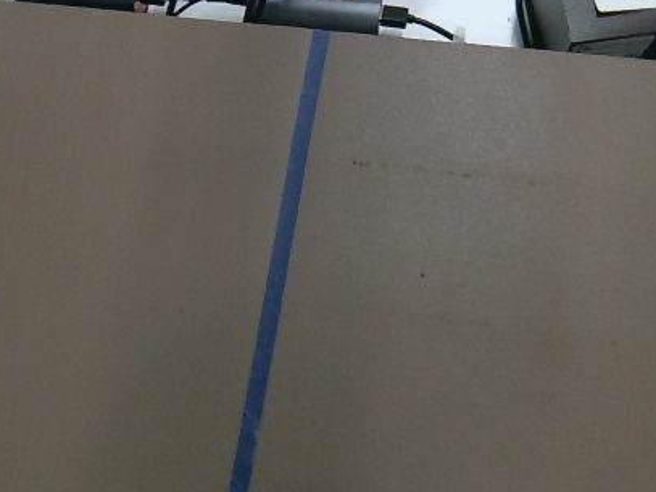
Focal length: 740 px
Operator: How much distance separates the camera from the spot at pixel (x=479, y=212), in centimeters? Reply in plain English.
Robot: Seen from the camera, the spot at pixel (x=479, y=212) lies at a depth of 40 centimeters.
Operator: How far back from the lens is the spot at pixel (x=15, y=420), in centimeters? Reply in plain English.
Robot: The estimated depth of the spot at pixel (x=15, y=420) from the camera is 39 centimeters.
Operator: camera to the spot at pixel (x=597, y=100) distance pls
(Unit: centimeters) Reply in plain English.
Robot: From the viewpoint of this photo, the spot at pixel (x=597, y=100) is 41 centimeters away.
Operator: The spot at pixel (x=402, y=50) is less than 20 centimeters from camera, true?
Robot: No.
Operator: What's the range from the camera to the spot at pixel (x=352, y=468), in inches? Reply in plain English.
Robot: Relative to the camera, the spot at pixel (x=352, y=468) sits at a depth of 15 inches.
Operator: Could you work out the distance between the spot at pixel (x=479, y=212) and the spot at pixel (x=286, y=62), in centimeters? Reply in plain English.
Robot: The spot at pixel (x=479, y=212) and the spot at pixel (x=286, y=62) are 14 centimeters apart.
